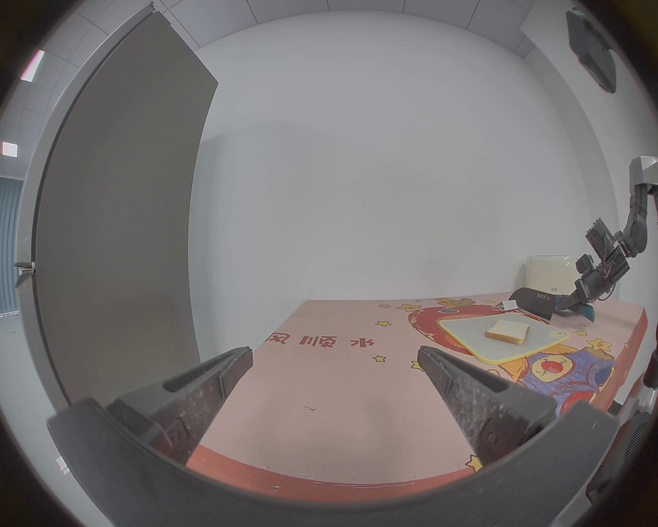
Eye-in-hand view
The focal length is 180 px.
The camera's distance to the spot at [271, 222] comes out to 24.2 inches.
The vector from the spot at [307, 210] to the spot at [413, 383] has a length of 22.8 inches.
The distance from the camera to the spot at [307, 210] is 24.1 inches.
The image puts the spot at [232, 197] at a depth of 24.2 inches.
Comparing how far the spot at [374, 264] and the spot at [413, 383] are from the camera, the farther is the spot at [374, 264].
